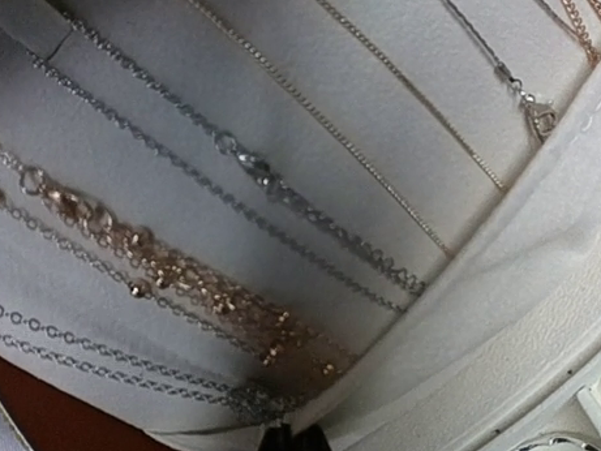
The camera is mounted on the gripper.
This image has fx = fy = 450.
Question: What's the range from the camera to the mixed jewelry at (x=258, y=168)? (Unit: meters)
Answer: Estimated at 0.072 meters.

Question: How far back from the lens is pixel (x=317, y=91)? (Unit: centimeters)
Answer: About 6.9 centimeters.

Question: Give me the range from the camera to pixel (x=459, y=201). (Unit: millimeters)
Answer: The depth is 86 millimeters.

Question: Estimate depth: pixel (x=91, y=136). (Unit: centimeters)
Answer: It's about 6.1 centimeters away.

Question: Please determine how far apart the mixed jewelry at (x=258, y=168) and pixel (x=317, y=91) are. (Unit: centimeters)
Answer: My estimate is 1.6 centimeters.

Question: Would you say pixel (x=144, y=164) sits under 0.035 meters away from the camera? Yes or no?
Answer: No.

